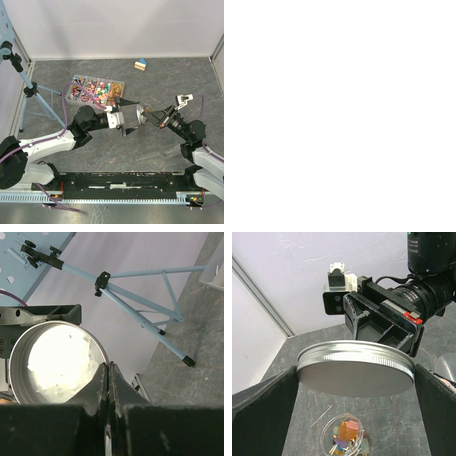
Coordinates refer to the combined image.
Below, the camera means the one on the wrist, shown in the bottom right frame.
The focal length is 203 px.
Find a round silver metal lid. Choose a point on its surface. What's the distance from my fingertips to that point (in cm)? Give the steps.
Where the fingertips would meet: pixel (356, 370), depth ≈ 14.9 cm
Round silver metal lid: pixel (355, 372), depth ≈ 12.8 cm
Ahead = object depth - fingertip depth = 12.8 - 14.9 = -2.1 cm
Right of the fingertips ≈ 0.0 cm
Down from the fingertips ≈ -0.1 cm
Total distance = √(ahead² + right² + down²) = √((-2.1)² + 0.0² + (-0.1)²) = 2.1 cm
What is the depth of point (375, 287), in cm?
23.1
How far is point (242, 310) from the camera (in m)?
0.720
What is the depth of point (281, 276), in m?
0.717
